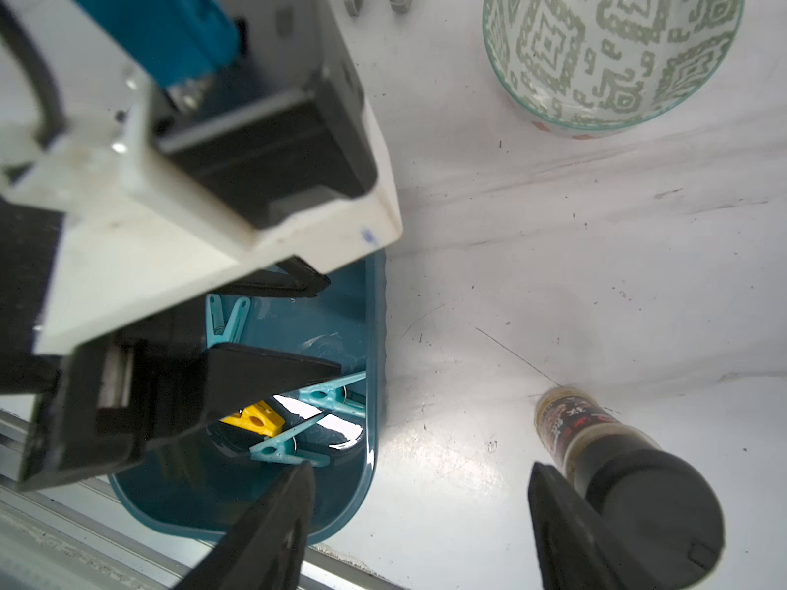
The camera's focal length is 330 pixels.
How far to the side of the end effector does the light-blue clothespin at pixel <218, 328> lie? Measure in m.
0.153 to the left
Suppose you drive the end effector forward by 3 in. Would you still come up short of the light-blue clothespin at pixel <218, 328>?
yep
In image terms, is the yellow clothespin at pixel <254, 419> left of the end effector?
yep
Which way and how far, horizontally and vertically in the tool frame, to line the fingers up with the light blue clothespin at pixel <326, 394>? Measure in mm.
66 to the left, 68 down
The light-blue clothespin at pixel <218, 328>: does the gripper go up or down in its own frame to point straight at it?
down
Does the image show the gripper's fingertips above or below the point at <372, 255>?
below
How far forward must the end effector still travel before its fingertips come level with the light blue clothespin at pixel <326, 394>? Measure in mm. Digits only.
109
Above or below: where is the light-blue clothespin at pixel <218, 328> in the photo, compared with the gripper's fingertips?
above
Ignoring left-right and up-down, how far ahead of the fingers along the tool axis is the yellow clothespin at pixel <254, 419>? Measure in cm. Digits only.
10.8
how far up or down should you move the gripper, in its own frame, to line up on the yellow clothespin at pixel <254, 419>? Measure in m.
0.089 down
